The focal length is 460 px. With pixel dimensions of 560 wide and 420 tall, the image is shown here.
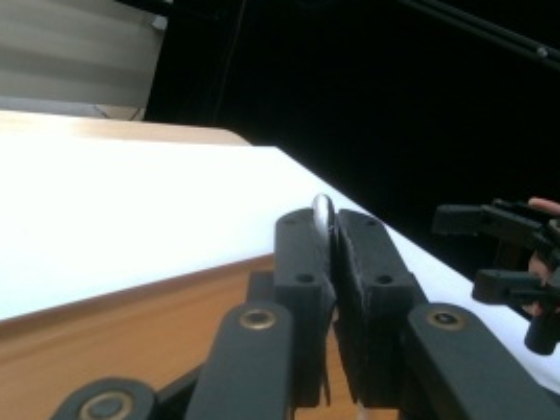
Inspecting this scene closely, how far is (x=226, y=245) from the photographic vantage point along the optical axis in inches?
16.01

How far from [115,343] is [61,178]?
194 mm

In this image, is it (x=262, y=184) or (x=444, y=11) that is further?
(x=444, y=11)

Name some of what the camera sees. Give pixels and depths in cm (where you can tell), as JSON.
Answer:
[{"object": "tray", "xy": [49, 354], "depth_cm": 23.2}, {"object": "thin handle", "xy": [320, 212]}]

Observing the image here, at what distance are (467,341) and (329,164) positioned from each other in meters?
1.44

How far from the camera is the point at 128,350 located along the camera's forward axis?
0.838ft

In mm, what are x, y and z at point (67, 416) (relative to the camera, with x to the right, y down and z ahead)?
(-26, 25, 54)

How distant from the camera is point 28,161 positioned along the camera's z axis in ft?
1.28

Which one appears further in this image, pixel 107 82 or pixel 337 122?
pixel 107 82

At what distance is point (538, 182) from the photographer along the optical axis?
1.13 meters

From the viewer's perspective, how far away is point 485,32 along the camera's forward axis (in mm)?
1145

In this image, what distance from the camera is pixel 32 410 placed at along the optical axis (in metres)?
0.20

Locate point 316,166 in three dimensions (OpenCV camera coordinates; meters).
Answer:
(0.123, -0.146, 1.525)

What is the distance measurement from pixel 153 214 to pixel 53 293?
138mm

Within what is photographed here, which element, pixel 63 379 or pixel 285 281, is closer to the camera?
pixel 285 281

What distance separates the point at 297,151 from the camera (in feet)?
5.13

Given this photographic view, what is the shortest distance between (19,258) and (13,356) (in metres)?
0.08

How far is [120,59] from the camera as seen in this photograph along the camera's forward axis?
65.56 inches
